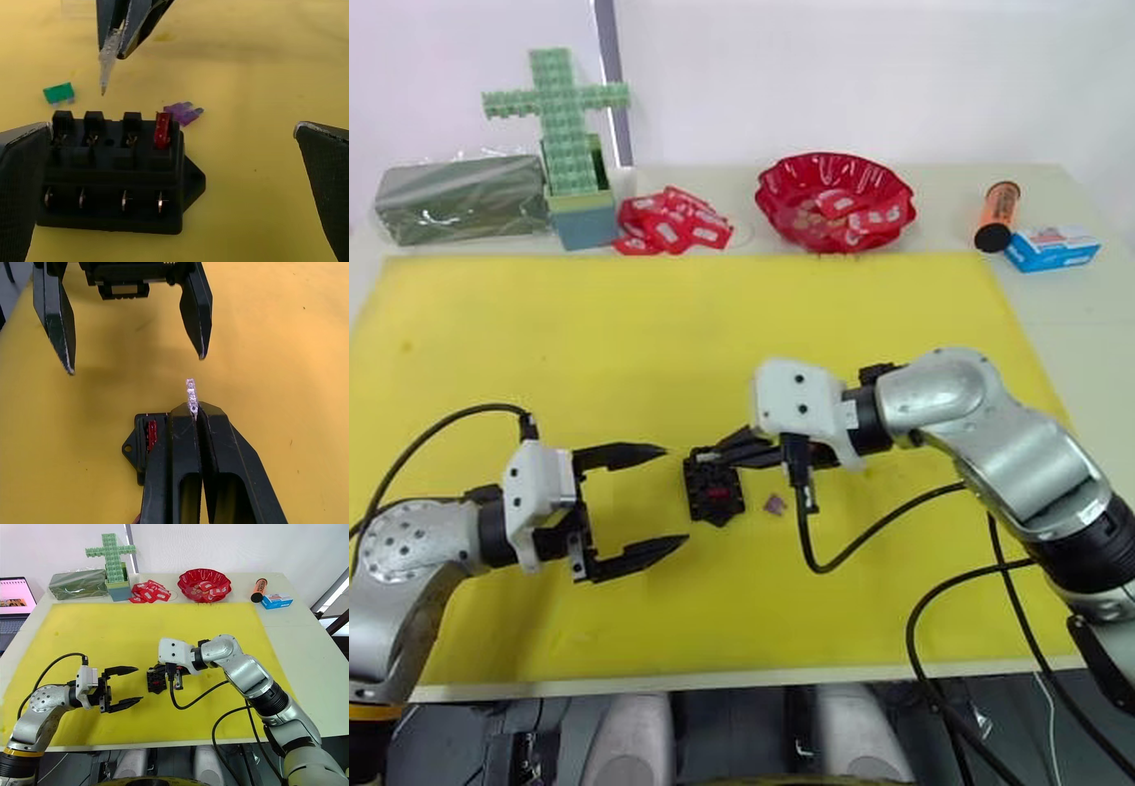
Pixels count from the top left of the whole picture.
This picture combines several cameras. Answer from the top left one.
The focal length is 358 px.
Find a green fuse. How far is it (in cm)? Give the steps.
Pixel: (59, 93)
Opposite edges: (44, 98), (74, 90)
Span in the image = √((74 - 44)² + (98 - 90)²) = 31 px
Actual span ≈ 2.0 cm
Depth = focal length × actual span / span in the image = 358 × 2.0 / 31 = 23.1 cm
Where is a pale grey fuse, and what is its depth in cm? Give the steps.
Pixel: (105, 66)
Opposite edges: (100, 85), (114, 28)
Span in the image = √((114 - 100)² + (85 - 28)²) = 59 px
Actual span ≈ 2.0 cm
Depth = focal length × actual span / span in the image = 358 × 2.0 / 59 = 12.1 cm
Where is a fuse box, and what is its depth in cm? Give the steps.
Pixel: (117, 173)
Opposite edges: (118, 230), (126, 112)
Span in the image = √((126 - 118)² + (230 - 112)²) = 118 px
Actual span ≈ 5.1 cm
Depth = focal length × actual span / span in the image = 358 × 5.1 / 118 = 15.5 cm
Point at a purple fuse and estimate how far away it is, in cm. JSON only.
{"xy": [183, 113], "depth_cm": 20.6}
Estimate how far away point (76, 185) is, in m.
0.147
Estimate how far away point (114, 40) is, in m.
0.119
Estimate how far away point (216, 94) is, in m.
0.219
